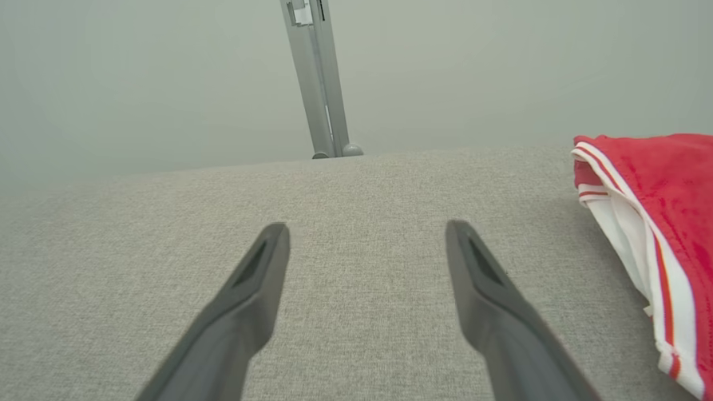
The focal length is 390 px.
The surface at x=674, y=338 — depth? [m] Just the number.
0.175
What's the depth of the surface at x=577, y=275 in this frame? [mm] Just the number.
244
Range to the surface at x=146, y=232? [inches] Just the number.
13.8
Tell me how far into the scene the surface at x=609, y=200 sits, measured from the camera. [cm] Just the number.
24.7
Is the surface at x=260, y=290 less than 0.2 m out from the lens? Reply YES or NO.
YES
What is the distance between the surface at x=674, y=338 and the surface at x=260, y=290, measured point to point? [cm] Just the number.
19.3
